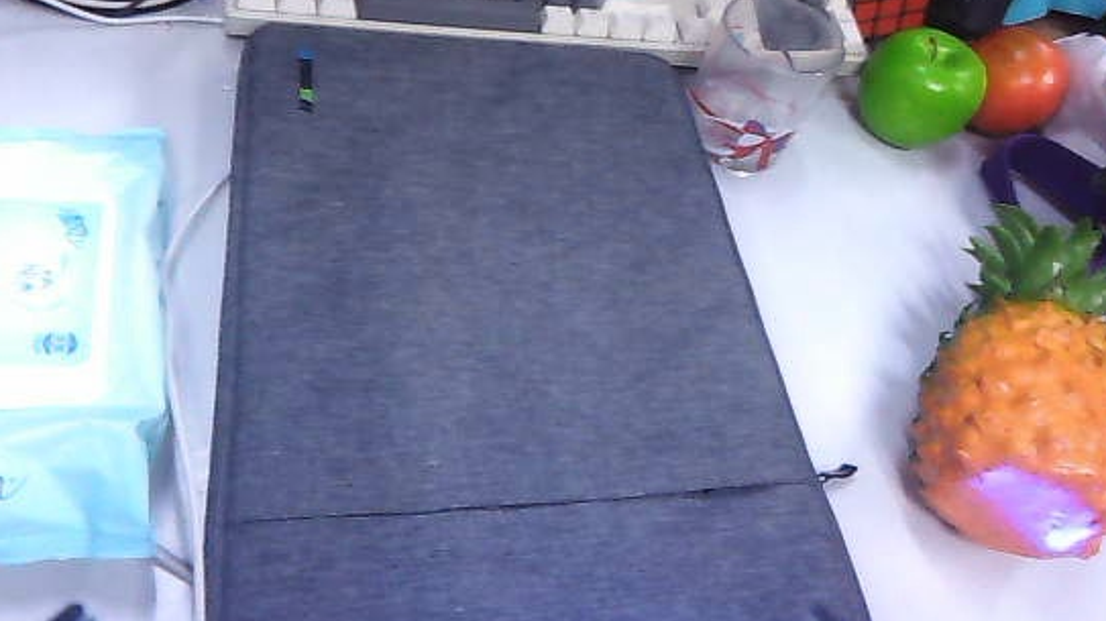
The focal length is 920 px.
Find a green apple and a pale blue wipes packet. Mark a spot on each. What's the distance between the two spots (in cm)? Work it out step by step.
Green apple: at (925, 78), depth ≈ 62.5 cm
Pale blue wipes packet: at (15, 398), depth ≈ 35.3 cm
Difference in the image plane ≈ 49.2 cm
Depth difference = 62.5 - 35.3 = 27.2 cm
Distance = sqrt(difference in the image plane^2 + depth difference^2) = sqrt(49.2^2 + 27.2^2) = 56.2 cm
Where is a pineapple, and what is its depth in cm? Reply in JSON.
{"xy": [1029, 434], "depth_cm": 42.8}
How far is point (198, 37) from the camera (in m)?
0.574
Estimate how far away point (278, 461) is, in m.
0.389
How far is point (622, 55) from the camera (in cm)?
60.5
